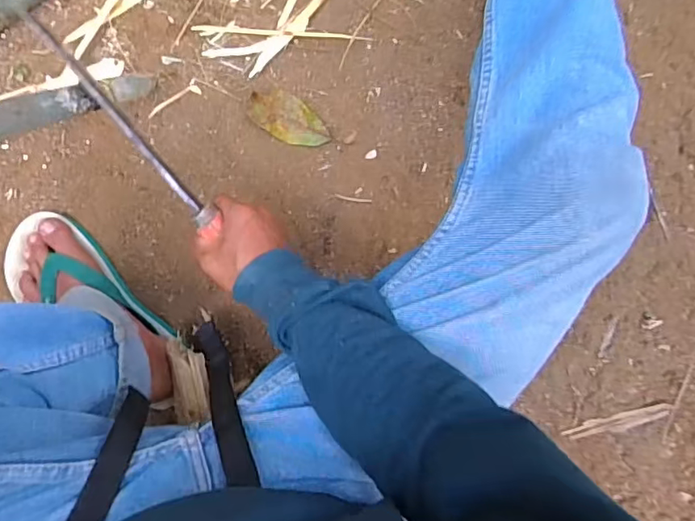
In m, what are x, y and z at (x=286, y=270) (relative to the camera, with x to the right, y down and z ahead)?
(-0.053, 0.007, 0.463)

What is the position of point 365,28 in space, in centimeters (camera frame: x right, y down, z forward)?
(2.0, -28.5, 64.8)

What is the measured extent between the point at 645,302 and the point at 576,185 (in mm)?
416

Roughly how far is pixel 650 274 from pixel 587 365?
0.148 m

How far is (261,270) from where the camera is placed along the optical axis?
1.537 feet

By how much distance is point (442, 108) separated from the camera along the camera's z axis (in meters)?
0.689

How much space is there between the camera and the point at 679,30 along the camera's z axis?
0.761 meters

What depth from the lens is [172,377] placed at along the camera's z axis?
0.588 metres

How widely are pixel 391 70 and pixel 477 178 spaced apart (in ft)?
0.795

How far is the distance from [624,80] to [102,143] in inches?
21.18

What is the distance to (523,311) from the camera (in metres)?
0.458

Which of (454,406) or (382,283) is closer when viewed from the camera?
(454,406)

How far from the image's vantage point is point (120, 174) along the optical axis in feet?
1.987

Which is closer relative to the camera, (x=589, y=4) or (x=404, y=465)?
(x=404, y=465)

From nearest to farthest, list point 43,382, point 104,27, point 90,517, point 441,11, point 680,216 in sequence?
point 90,517 < point 43,382 < point 104,27 < point 441,11 < point 680,216

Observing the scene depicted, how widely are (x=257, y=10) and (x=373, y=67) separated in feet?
0.512

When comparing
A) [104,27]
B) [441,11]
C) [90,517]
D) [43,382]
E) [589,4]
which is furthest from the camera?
[441,11]

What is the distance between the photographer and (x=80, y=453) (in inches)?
15.83

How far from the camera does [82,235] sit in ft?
1.936

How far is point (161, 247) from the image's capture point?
634 millimetres

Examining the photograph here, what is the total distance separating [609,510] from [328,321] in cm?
22.4

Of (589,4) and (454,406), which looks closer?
(454,406)

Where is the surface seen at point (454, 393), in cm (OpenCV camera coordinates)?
(7.1, 8.9, 40.6)
